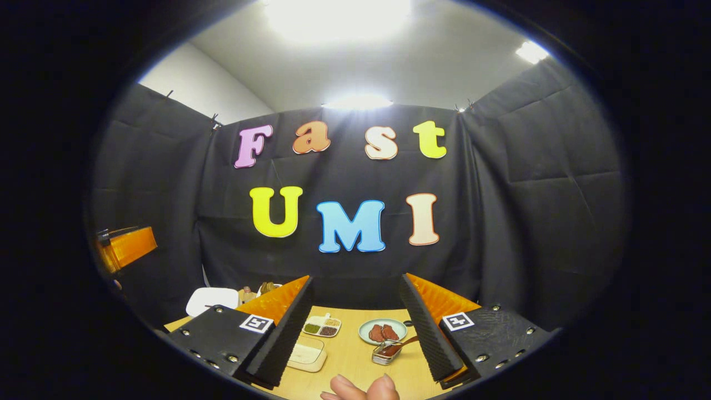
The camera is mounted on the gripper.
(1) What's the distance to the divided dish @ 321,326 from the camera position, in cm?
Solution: roughly 60.1 cm
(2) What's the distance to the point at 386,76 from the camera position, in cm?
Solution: roughly 194.4 cm
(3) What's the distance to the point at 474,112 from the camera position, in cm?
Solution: roughly 80.4 cm
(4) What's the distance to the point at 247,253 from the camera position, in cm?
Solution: roughly 89.4 cm
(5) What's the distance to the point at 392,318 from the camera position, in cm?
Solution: roughly 67.0 cm
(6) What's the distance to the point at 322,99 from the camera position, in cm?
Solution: roughly 254.4 cm
